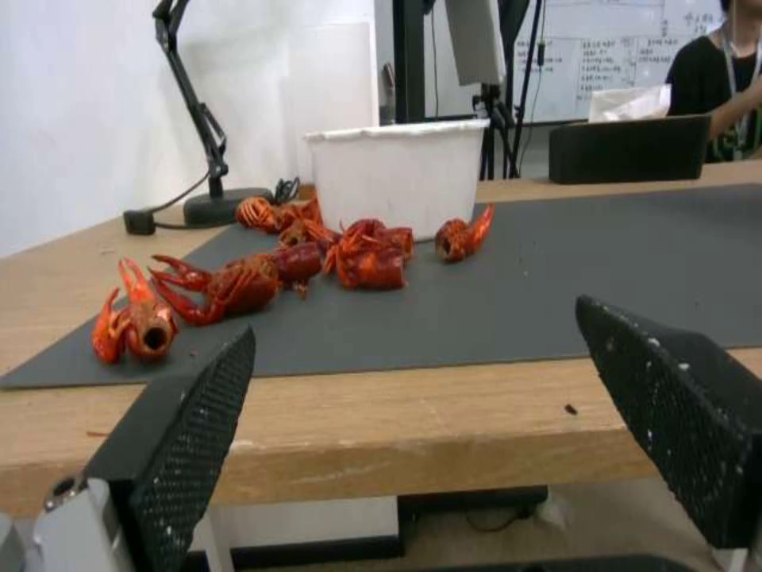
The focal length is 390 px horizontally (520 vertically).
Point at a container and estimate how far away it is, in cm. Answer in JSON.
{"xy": [403, 175], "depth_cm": 38.4}
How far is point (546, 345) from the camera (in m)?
0.22
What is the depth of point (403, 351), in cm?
22.6
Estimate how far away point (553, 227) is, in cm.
43.4
